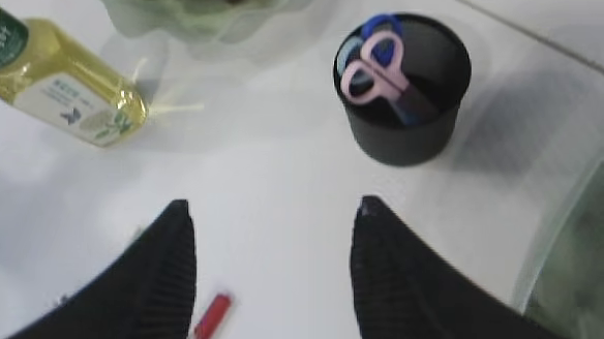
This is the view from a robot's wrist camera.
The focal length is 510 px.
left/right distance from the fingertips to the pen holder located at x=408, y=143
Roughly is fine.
right: 4 inches
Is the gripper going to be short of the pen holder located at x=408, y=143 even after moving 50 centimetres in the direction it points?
no
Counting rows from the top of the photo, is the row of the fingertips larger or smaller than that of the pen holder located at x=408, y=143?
larger
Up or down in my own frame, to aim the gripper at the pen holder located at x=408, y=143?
down
